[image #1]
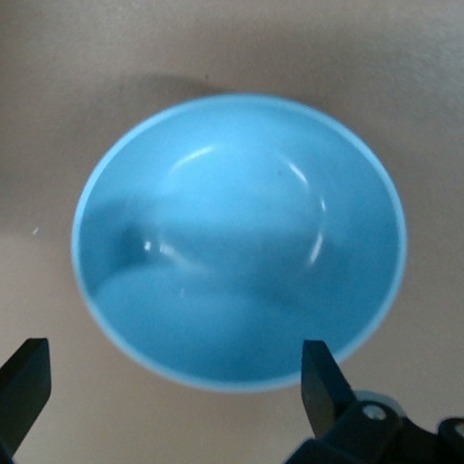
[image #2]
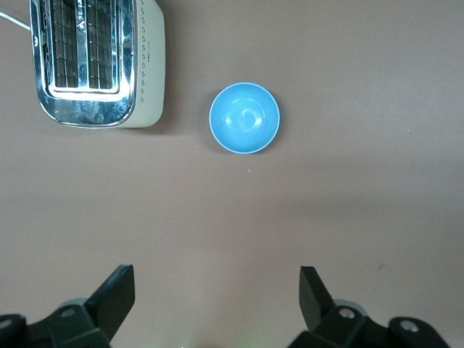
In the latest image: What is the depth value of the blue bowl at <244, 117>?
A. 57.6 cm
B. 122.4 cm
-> A. 57.6 cm
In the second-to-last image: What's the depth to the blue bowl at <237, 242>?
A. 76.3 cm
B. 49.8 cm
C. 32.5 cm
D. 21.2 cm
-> D. 21.2 cm
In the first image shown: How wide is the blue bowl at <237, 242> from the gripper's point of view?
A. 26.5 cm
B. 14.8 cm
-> B. 14.8 cm
